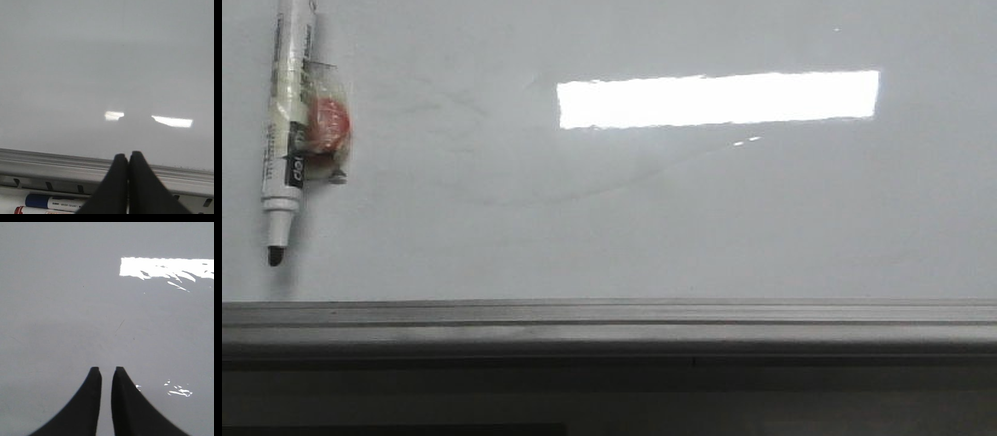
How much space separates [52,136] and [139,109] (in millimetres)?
75

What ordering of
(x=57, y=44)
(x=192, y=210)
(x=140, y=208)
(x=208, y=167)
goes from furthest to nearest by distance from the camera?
(x=192, y=210)
(x=57, y=44)
(x=208, y=167)
(x=140, y=208)

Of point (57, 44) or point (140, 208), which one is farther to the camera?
point (57, 44)

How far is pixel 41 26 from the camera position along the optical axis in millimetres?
220

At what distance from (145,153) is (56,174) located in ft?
0.236

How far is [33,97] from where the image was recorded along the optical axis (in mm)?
218

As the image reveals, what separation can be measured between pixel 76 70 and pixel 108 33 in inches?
1.67

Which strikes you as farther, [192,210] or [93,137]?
[192,210]

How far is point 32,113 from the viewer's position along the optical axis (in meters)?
0.219

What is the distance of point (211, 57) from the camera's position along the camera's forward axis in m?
0.205

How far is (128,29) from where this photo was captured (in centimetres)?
21.8

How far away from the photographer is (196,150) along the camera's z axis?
201 millimetres

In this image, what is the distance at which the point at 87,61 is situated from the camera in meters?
0.213

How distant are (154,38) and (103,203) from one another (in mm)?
171

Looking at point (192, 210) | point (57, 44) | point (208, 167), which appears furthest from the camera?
point (192, 210)

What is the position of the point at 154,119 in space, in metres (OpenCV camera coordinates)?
(0.039, 0.011, 0.209)

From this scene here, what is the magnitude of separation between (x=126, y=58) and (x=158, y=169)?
9.4cm

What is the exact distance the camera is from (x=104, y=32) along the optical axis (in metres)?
0.217

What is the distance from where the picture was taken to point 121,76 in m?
0.210

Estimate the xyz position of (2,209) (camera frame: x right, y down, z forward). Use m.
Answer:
(-0.133, 0.132, 0.344)

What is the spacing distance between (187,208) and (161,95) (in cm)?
12.1

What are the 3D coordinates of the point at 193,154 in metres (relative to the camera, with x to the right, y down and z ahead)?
(0.069, 0.039, 0.200)
